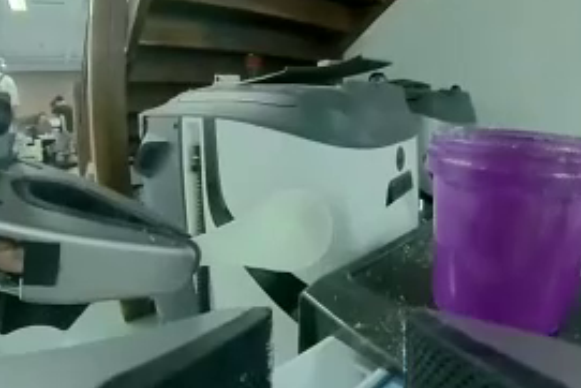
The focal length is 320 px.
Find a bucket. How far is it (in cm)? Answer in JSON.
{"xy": [517, 198], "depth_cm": 21.1}
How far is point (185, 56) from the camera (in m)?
1.605
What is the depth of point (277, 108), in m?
0.577
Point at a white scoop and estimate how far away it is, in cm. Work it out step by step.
Pixel: (288, 232)
Edge pixels: (255, 205), (277, 268)
Size in the image = √((277 - 255)² + (268 - 205)²) = 67 px
Actual size ≈ 3.7 cm
Depth = focal length × actual size / size in the image = 320 × 3.7 / 67 = 17.7 cm
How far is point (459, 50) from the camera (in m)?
1.555
